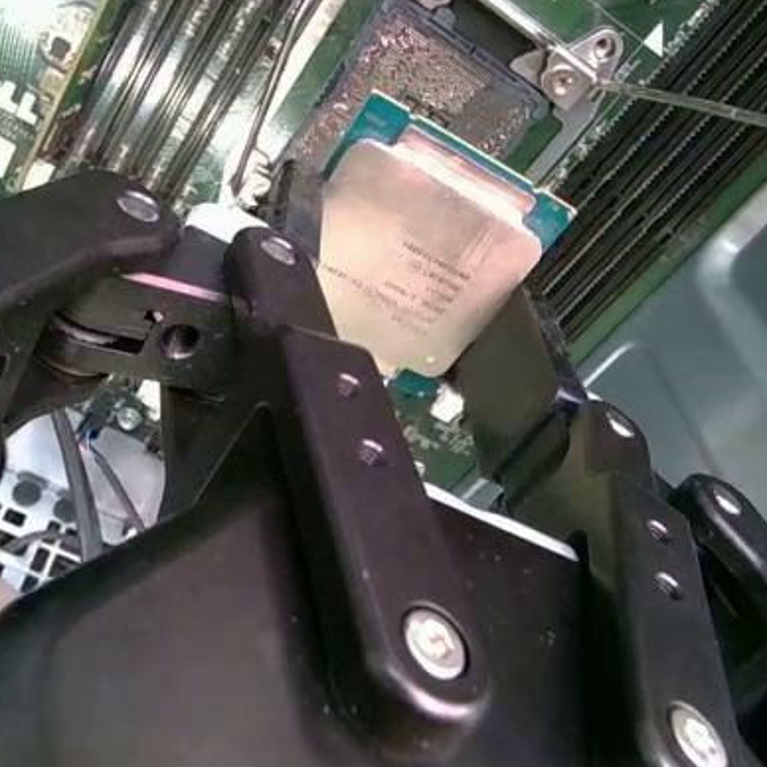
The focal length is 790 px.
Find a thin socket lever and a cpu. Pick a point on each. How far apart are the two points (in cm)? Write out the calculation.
Thin socket lever: pixel (706, 105), depth ≈ 19.9 cm
Cpu: pixel (431, 255), depth ≈ 14.7 cm
Difference across the image ≈ 8.7 cm
Depth difference = 19.9 − 14.7 = 5.2 cm
Distance = √(difference across the image² + depth difference²) = √(8.7² + 5.2²) = 10.1 cm
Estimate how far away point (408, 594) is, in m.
0.064
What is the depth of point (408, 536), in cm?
7.0
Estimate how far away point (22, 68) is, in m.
0.204
